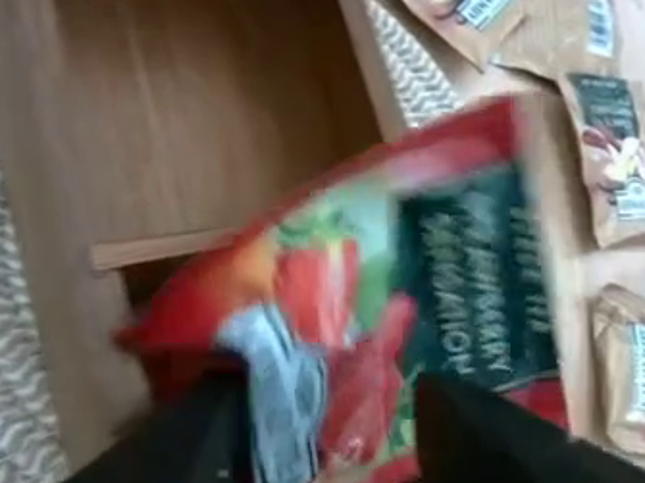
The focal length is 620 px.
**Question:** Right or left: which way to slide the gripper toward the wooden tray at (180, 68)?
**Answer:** left

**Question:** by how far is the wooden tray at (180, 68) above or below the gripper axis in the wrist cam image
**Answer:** up 0.049 m

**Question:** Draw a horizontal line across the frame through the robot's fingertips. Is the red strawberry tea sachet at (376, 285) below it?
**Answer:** no

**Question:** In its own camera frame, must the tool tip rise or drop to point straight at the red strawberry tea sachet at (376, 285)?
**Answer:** up

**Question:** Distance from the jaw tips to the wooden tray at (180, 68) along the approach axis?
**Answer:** 0.079 m

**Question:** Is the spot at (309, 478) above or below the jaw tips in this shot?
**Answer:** below

